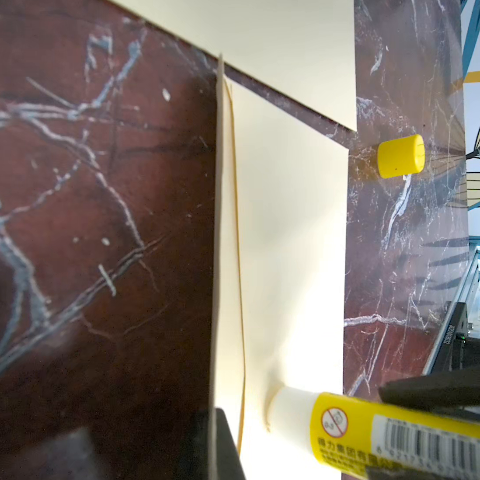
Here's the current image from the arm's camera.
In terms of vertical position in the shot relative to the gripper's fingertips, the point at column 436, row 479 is further down.
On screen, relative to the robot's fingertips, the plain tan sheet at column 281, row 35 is higher.
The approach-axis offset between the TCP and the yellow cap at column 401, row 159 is 6.2 inches.
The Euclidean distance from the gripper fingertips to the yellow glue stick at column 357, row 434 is 2.1 inches.
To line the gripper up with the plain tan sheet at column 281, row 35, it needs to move 1.4 inches right.
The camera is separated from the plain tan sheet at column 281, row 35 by 5.4 inches.
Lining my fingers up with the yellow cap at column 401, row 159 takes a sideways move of 5.6 inches right.
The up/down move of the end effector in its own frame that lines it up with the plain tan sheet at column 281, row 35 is 4.4 inches up.
